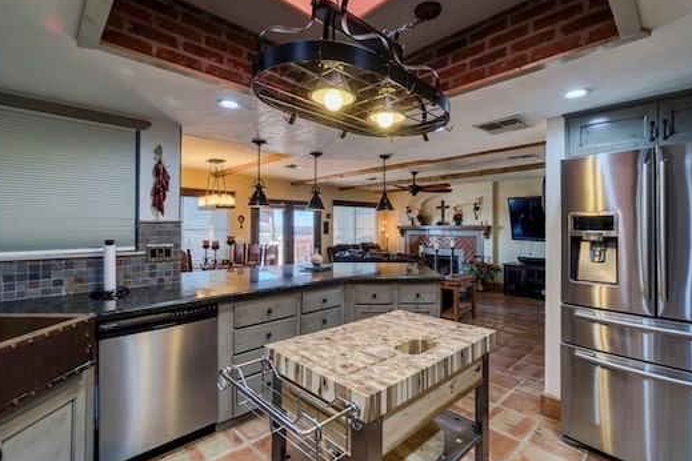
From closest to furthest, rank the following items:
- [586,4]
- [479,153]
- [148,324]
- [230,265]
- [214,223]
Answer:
[586,4] → [148,324] → [479,153] → [230,265] → [214,223]

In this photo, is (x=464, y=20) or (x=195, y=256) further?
(x=195, y=256)

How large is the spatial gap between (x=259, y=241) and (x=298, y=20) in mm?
6373

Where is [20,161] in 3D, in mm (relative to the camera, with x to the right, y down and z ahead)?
(-2051, -439, 2284)

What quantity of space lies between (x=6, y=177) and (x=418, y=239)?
812cm

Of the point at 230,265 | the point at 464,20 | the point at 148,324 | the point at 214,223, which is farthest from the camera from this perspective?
the point at 214,223

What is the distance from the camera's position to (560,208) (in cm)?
231

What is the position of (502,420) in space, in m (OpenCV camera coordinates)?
(1.15, 1.39, 2.46)

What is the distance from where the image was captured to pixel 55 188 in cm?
241

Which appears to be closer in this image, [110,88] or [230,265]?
[110,88]

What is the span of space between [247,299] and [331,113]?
1.61m

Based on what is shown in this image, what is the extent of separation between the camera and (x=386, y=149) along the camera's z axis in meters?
3.83

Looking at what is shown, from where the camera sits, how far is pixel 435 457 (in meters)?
1.32

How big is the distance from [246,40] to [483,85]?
1.36 m

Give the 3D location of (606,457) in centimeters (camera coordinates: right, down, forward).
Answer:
(161, 140, 204)

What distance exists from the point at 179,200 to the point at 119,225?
0.46 meters

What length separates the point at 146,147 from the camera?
2736 millimetres

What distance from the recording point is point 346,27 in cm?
109

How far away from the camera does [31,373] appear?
1.56m

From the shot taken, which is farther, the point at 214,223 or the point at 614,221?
the point at 214,223

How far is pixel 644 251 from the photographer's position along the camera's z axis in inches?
72.7

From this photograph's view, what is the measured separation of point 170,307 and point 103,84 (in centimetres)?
136

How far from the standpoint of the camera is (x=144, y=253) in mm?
2723
